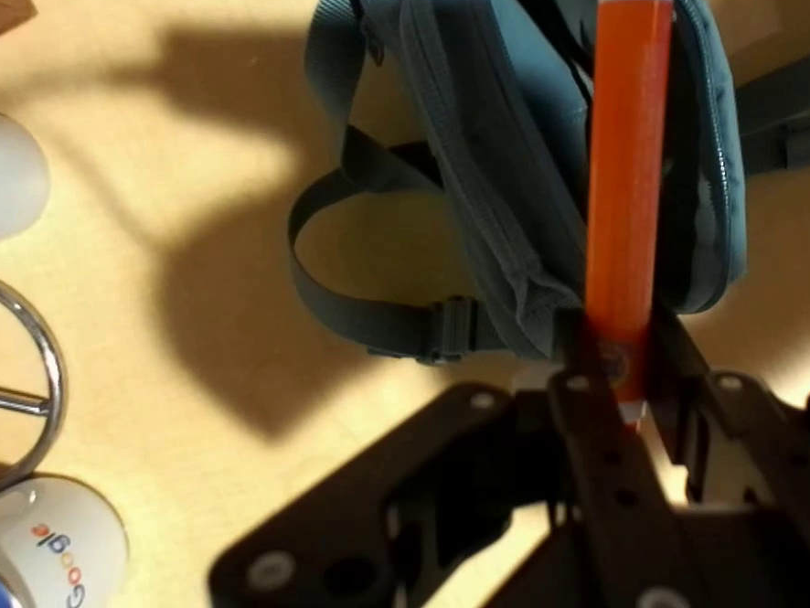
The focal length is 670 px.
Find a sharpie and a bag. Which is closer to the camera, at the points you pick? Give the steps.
Sharpie: at (628, 133), depth ≈ 14.4 cm
Bag: at (487, 160), depth ≈ 22.4 cm
Comparison: 14.4 < 22.4
Answer: sharpie
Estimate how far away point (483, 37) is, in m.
0.217
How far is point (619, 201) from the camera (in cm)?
14.8
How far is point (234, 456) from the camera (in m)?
0.394
